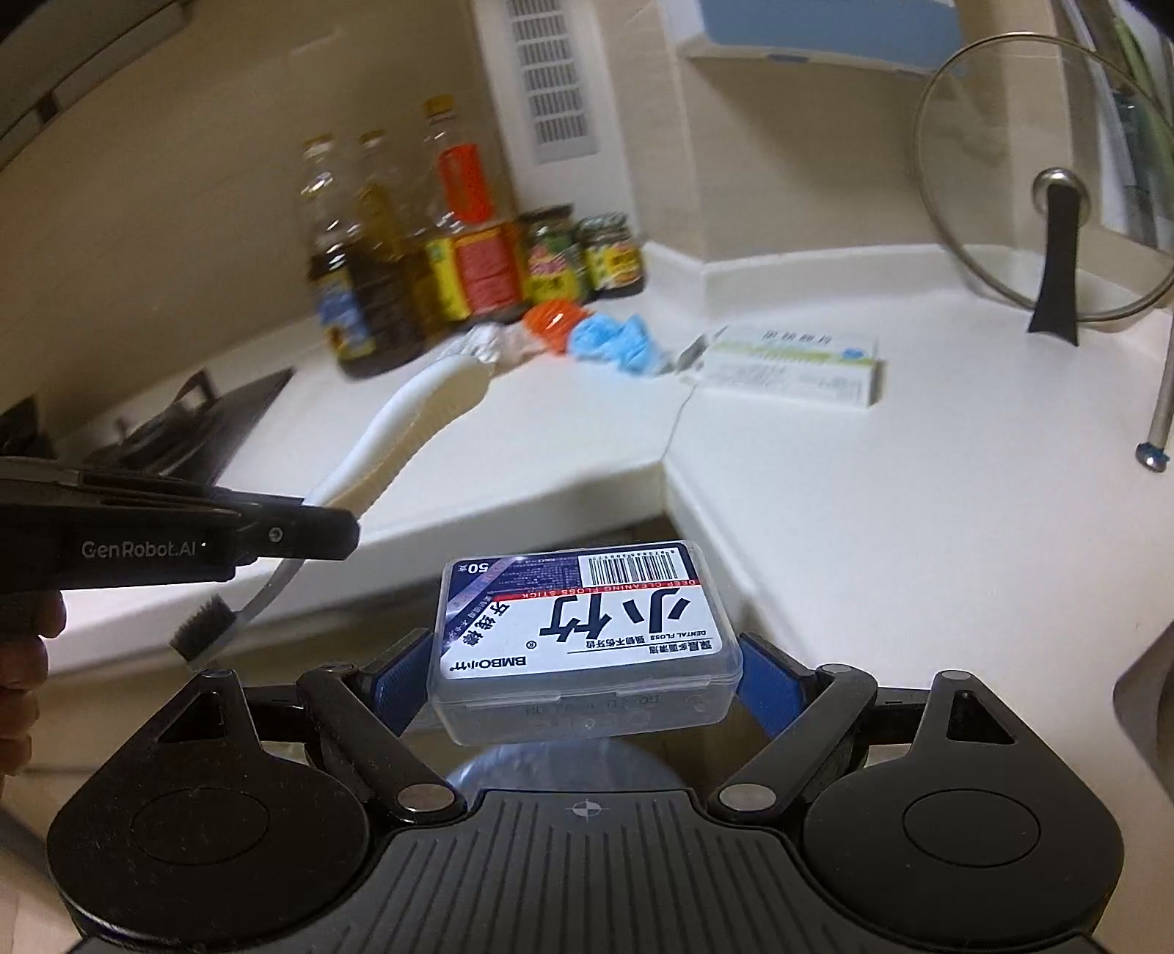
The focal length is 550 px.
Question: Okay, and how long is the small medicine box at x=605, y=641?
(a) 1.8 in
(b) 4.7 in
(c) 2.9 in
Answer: (c) 2.9 in

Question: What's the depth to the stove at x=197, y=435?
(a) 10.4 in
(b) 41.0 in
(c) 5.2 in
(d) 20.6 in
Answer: (d) 20.6 in

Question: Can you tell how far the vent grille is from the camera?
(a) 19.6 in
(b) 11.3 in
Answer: (a) 19.6 in

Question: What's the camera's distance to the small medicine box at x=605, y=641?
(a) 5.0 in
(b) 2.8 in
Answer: (a) 5.0 in

